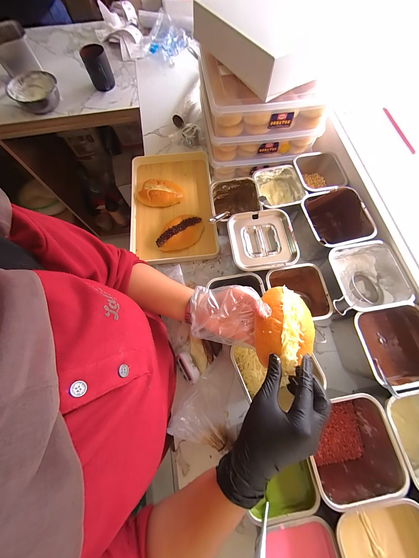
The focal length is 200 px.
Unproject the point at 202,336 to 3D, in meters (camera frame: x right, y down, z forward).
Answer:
(-0.011, 0.093, 0.317)

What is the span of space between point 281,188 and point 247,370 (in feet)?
1.586

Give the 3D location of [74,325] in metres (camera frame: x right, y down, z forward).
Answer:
(-0.131, 0.045, 0.191)

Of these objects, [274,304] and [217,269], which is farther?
[217,269]

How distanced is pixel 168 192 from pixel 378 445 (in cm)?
70.0

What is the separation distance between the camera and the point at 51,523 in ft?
0.402

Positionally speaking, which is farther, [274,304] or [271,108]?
[271,108]

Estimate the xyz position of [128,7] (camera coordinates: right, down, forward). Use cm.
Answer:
(-33.4, -112.0, 81.3)

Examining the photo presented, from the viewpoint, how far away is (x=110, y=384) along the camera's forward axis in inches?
7.55

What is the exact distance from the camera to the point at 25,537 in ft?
0.371

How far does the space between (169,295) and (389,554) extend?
1.629ft

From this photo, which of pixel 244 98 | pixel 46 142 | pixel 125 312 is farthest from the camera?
pixel 46 142

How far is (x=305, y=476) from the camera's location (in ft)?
1.091

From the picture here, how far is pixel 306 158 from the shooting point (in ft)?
1.722

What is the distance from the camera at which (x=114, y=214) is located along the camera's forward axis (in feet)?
4.218

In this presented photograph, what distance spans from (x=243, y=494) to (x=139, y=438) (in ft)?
0.404

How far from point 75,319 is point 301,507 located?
43.1 centimetres

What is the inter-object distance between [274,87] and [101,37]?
906 mm

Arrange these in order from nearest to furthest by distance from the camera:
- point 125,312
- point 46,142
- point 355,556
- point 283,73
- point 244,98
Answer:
1. point 125,312
2. point 355,556
3. point 283,73
4. point 244,98
5. point 46,142

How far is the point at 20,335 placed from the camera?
130mm

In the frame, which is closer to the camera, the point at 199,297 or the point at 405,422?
the point at 199,297

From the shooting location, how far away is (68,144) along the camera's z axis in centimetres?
106.3

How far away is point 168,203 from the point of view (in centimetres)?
55.8
